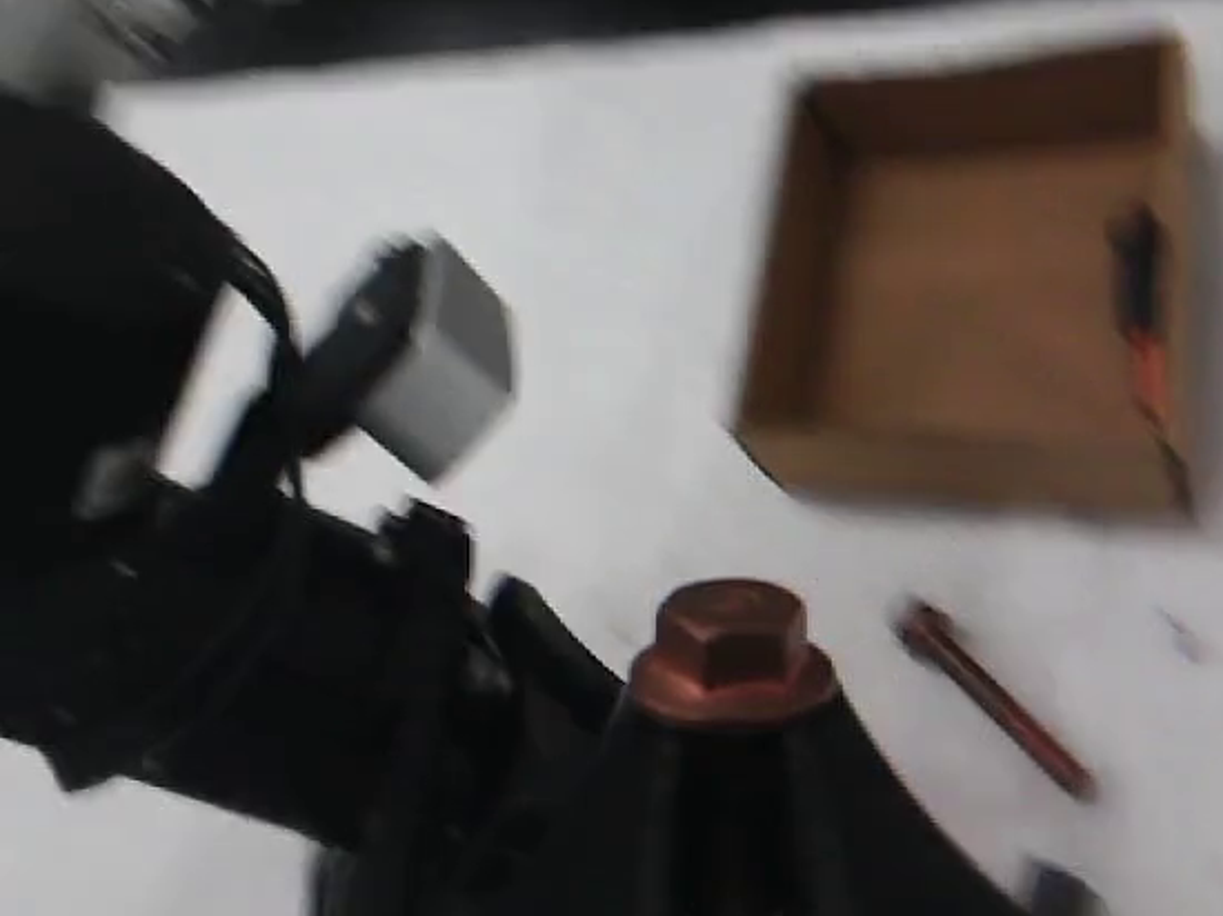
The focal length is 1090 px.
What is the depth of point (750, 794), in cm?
10.1
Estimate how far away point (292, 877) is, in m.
0.452
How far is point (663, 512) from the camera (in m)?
0.458
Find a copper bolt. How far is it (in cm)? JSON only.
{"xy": [730, 652], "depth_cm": 10.0}
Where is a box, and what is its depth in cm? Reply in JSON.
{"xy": [981, 272], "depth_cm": 44.4}
